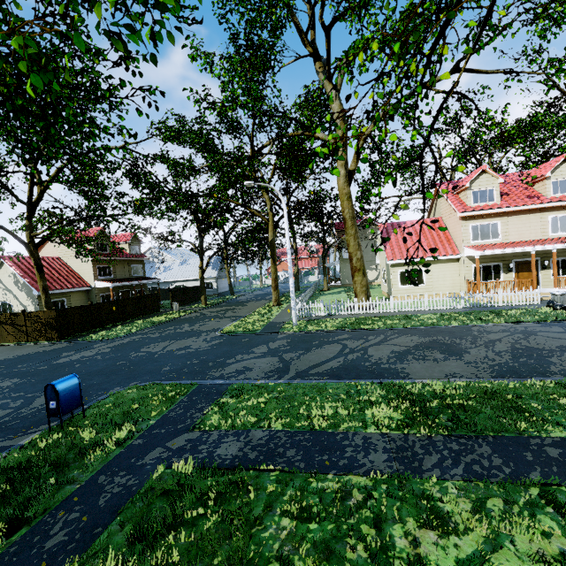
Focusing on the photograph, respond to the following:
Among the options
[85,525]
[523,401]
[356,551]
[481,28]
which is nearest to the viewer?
[481,28]

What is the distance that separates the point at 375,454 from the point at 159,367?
9.59 metres

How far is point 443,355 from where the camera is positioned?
34.2ft

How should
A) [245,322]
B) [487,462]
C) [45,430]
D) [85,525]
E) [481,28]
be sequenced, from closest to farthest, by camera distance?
1. [481,28]
2. [85,525]
3. [487,462]
4. [45,430]
5. [245,322]

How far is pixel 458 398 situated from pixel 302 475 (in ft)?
15.1

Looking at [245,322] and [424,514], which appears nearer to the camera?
[424,514]

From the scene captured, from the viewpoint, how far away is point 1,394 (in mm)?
10336

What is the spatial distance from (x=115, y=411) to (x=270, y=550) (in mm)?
6359

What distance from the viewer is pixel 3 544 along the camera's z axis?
411 centimetres

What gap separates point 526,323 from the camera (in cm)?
1384

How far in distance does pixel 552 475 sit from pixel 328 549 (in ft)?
11.3

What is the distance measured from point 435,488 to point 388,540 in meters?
1.28

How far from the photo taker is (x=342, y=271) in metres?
40.8

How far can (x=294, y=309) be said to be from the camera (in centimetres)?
1730

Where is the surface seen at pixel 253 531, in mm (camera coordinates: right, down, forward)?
(-408, 3424, 3893)

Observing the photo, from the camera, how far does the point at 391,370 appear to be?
946cm

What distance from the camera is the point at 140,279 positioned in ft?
108

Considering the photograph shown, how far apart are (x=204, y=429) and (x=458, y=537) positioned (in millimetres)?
5143

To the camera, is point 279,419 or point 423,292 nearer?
point 279,419

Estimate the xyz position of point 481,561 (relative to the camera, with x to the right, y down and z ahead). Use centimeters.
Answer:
(223, 313, 318)

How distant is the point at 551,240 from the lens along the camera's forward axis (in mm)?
19250

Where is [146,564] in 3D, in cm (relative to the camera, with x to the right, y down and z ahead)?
(-164, 339, 340)

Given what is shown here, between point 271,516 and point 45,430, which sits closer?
point 271,516
